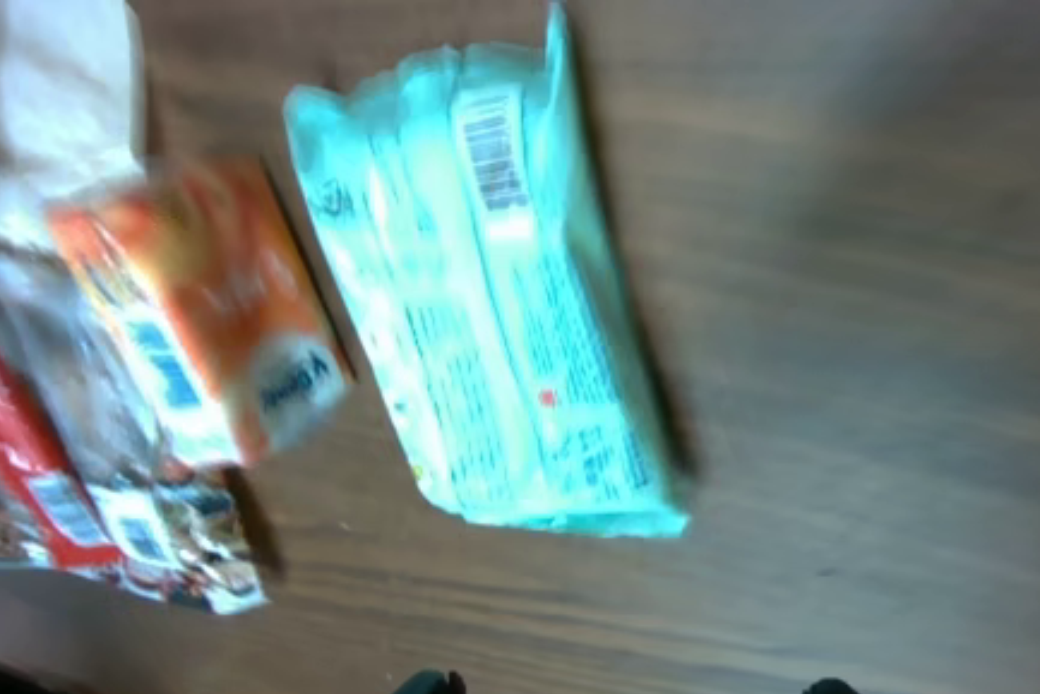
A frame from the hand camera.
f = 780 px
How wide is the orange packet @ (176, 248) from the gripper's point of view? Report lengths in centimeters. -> around 5.2 centimeters
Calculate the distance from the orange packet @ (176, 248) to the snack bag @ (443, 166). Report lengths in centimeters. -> around 7.4 centimeters
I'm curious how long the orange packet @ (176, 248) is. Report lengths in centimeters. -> around 7.4 centimeters
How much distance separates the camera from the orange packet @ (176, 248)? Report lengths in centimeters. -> around 19.0 centimeters
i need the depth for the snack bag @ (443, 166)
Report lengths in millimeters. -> around 173 millimeters
